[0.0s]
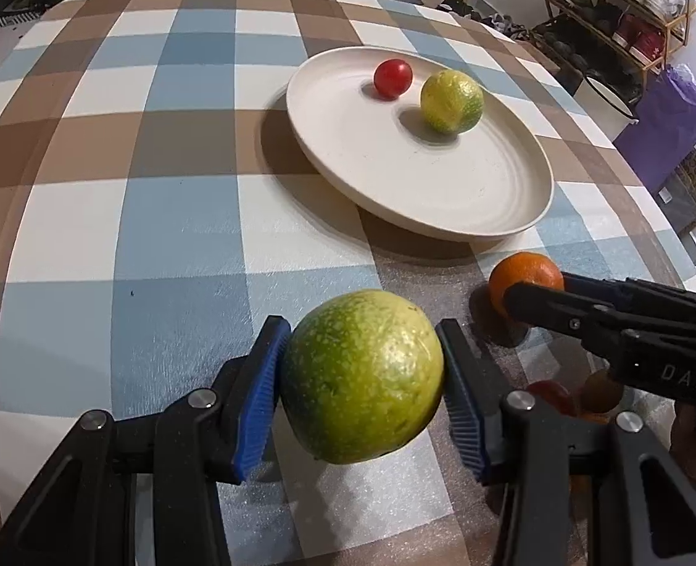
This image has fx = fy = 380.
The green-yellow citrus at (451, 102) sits 0.229 m from the camera.
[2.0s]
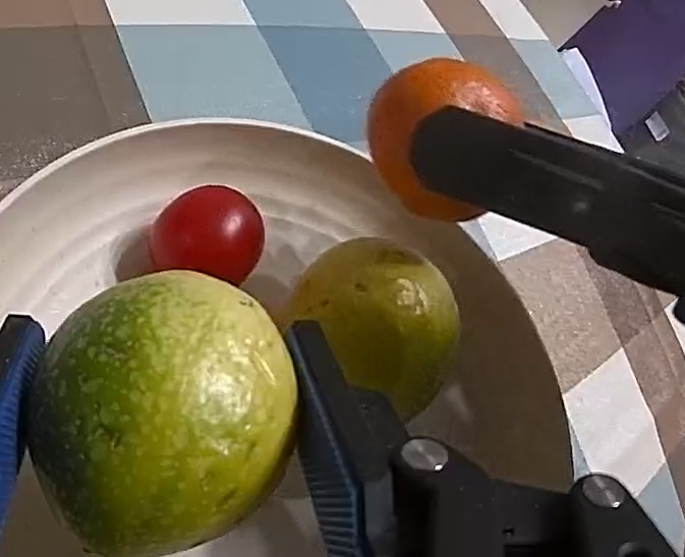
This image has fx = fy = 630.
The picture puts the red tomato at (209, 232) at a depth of 0.153 m.
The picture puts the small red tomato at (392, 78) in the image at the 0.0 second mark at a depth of 0.255 m.
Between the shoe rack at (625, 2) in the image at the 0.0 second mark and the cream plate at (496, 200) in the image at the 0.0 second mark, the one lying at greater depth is the shoe rack.
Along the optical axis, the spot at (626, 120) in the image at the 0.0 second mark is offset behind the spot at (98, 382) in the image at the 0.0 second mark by 0.821 m.
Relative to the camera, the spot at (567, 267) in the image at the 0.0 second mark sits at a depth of 0.235 m.
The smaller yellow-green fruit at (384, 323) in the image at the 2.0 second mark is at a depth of 0.151 m.
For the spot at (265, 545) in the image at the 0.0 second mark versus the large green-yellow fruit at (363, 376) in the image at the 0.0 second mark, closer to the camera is the large green-yellow fruit at (363, 376) in the image at the 0.0 second mark.
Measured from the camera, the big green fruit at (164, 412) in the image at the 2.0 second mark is 0.088 m away.
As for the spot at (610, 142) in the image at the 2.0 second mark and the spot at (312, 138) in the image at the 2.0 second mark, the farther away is the spot at (610, 142) in the image at the 2.0 second mark.
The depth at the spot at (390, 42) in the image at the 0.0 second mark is 0.346 m.
